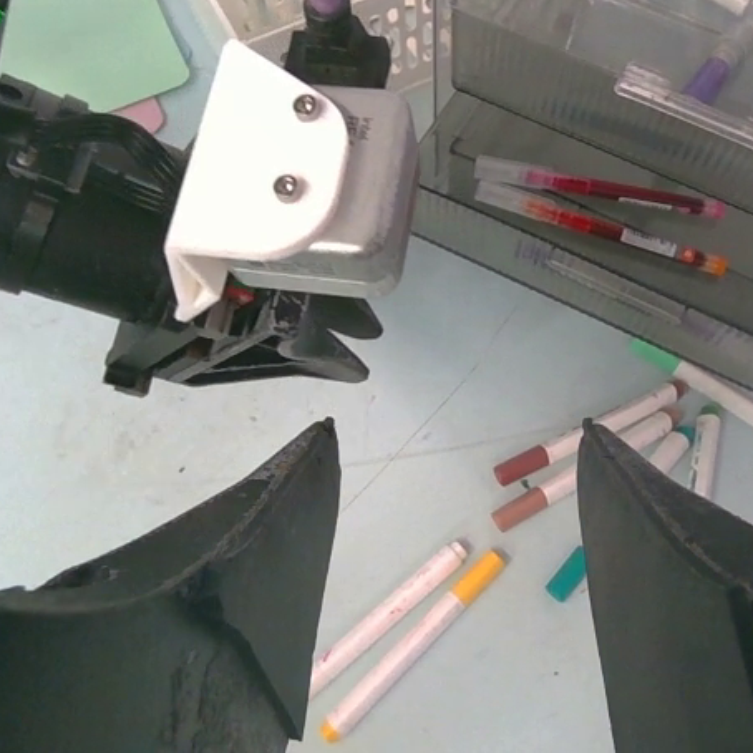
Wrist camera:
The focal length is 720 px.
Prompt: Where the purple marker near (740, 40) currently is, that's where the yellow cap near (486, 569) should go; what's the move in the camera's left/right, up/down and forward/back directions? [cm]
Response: 13.3 centimetres to the right, 27.7 centimetres up, 0.4 centimetres back.

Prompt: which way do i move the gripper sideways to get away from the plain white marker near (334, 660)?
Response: Right.

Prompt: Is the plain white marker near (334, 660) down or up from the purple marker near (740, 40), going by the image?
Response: Down.

